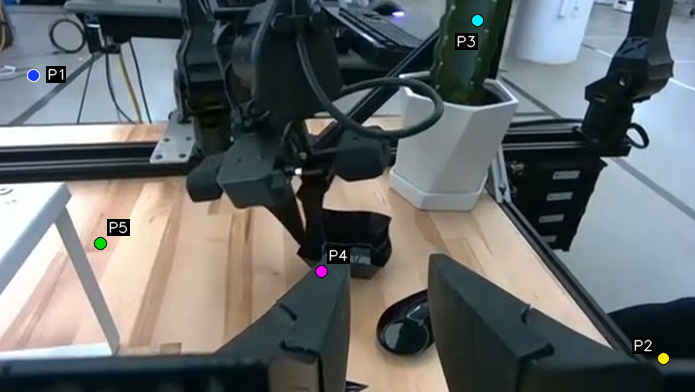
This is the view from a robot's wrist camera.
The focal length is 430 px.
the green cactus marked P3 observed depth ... 0.437 m
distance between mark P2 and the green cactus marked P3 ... 0.543 m
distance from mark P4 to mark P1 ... 3.961 m
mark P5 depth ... 0.456 m
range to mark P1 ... 3.175 m
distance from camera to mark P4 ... 0.092 m
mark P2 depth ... 0.596 m
